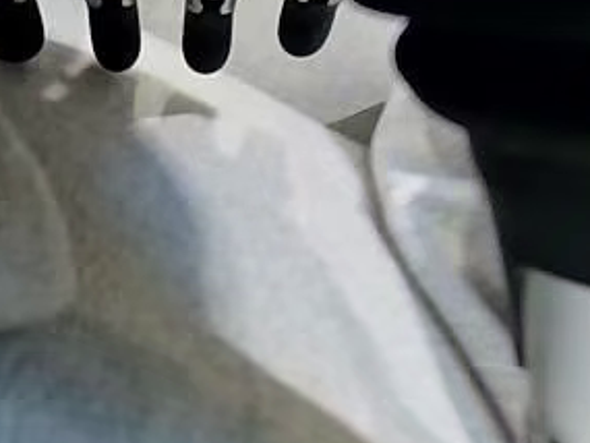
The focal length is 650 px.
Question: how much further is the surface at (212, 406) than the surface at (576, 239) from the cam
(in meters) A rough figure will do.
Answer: Around 0.02 metres

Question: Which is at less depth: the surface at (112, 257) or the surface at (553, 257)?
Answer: The surface at (553, 257)

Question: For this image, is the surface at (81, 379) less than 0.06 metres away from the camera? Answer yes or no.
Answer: No

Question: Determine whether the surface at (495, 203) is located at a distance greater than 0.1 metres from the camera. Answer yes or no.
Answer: No

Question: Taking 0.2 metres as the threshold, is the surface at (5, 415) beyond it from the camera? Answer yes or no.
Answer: No

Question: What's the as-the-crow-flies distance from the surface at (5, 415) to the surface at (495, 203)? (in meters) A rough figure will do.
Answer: Around 0.06 metres

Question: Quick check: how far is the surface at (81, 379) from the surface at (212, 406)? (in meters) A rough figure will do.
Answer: Around 0.02 metres

